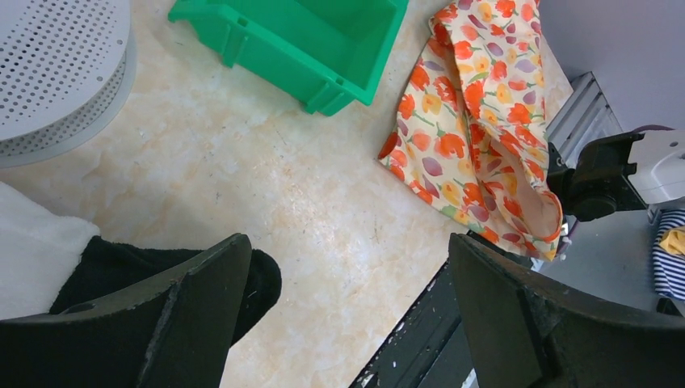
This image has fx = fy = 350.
how far forward along the gripper's pointing direction is the white round perforated disc at (x=63, y=35) relative to the finger tips
[a] 29.1 cm [b] 60.6 cm [c] 13.9 cm
c
What distance along the pointing axis separates the jaws from the floral cloth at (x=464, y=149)?
[a] 24.7 cm [b] 50.7 cm
a
Which direction and how far sideways to align the fingertips with the floral cloth?
[a] right by 14.7 cm [b] left by 14.7 cm
a
Relative to where the hand is now, is the white round perforated disc at (x=63, y=35) left or right?
[a] right [b] left
b
